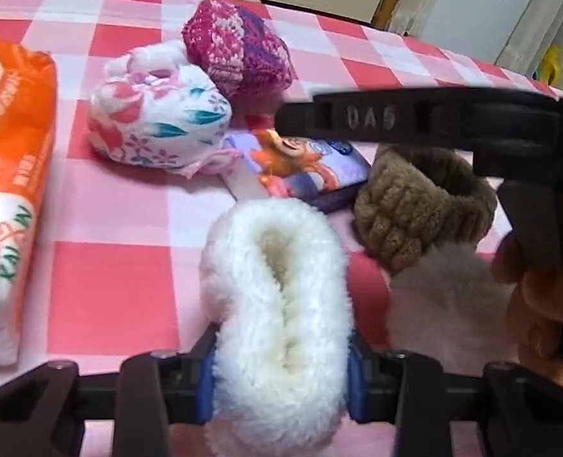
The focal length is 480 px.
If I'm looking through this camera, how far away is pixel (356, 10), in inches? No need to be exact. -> 51 in
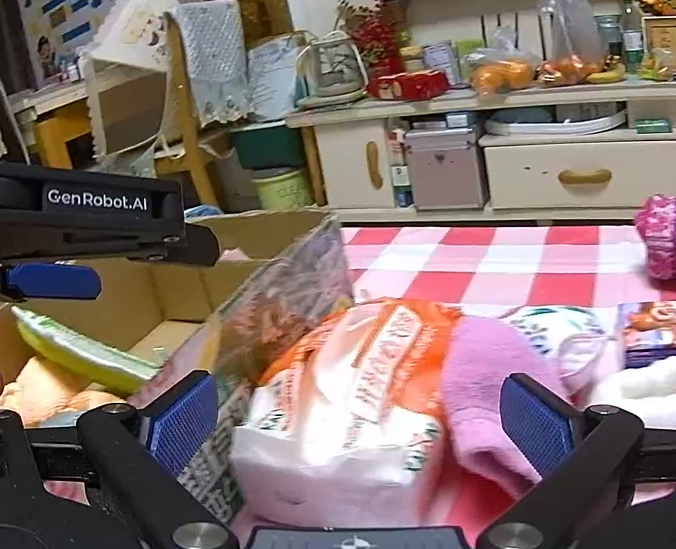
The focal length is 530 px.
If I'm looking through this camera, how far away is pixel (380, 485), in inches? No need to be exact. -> 9 in
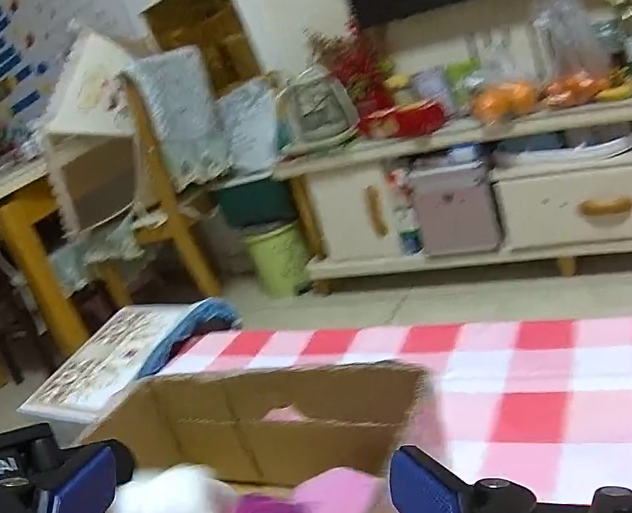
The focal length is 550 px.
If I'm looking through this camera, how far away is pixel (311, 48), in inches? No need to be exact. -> 63 in
